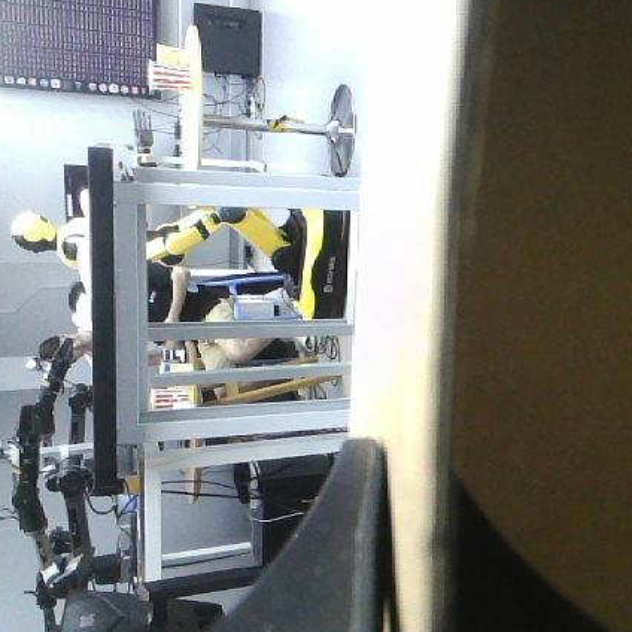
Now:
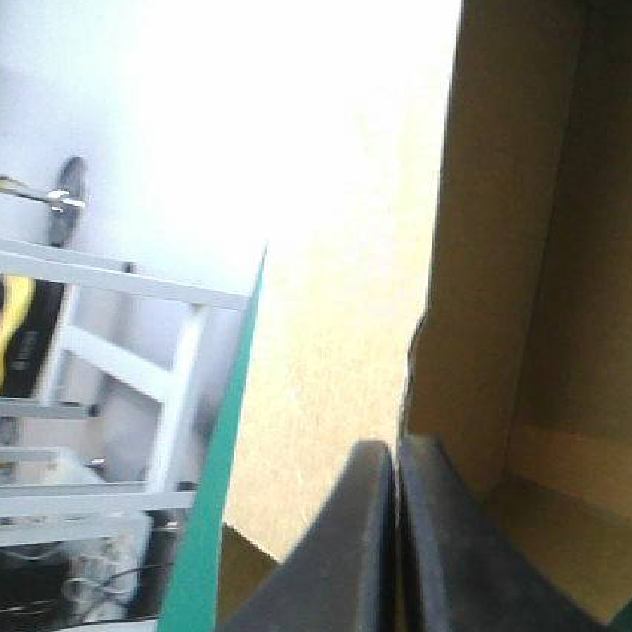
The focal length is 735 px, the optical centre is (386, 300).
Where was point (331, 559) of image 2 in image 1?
on the gripper
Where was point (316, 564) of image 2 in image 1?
on the gripper
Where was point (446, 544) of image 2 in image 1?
on the gripper
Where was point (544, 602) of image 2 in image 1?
on the gripper
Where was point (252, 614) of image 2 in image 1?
on the gripper
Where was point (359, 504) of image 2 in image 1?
on the gripper
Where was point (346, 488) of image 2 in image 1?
on the gripper
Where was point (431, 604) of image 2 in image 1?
on the gripper
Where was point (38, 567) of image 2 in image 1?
hidden
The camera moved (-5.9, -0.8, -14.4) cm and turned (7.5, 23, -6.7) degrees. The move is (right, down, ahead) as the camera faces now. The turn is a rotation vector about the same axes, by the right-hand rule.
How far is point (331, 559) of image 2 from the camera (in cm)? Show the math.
In image 1: it moves with the camera, so can't triangulate
Depth ≈ 8.1 cm
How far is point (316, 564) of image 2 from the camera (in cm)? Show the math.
In image 1: it moves with the camera, so can't triangulate
Depth ≈ 8.1 cm
